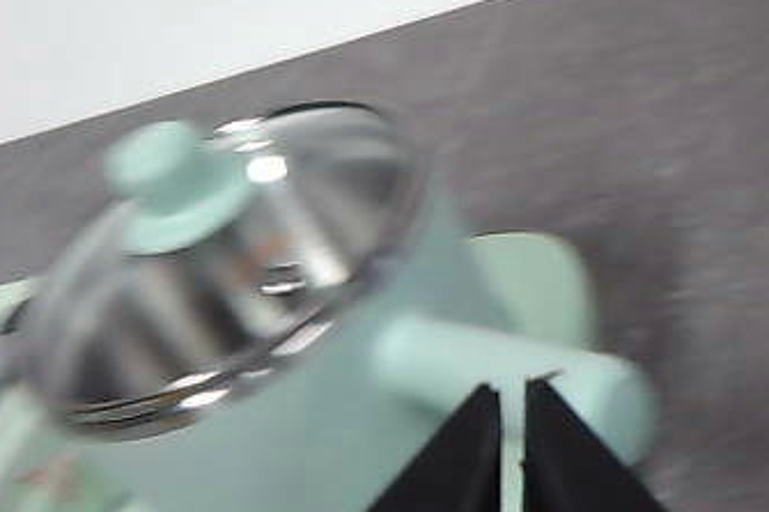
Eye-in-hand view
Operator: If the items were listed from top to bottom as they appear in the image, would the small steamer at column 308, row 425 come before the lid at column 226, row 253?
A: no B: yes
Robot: A
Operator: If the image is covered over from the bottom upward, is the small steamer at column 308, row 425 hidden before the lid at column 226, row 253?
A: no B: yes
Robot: B
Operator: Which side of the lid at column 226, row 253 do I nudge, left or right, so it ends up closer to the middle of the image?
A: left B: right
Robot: A
